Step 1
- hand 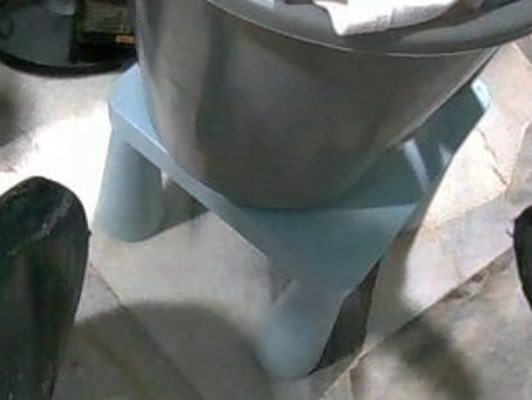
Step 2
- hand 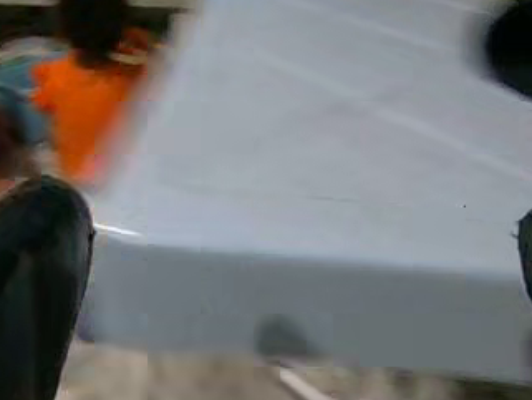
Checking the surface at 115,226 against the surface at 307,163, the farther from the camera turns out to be the surface at 307,163.
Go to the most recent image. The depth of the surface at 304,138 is 25.6 centimetres.
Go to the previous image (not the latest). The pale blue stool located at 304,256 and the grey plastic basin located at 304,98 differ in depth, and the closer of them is the grey plastic basin.
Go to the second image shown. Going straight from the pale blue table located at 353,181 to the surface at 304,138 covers 3.9 centimetres.
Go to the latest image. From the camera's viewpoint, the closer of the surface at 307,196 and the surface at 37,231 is the surface at 37,231.
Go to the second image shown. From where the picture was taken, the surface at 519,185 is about 22.4 centimetres away.
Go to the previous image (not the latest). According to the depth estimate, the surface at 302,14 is 29.2 centimetres from the camera.
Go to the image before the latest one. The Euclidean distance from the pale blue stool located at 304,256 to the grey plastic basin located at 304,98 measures 23.0 centimetres.
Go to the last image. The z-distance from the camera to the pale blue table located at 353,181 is 22.5 centimetres.
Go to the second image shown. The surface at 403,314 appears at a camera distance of 19.9 centimetres.
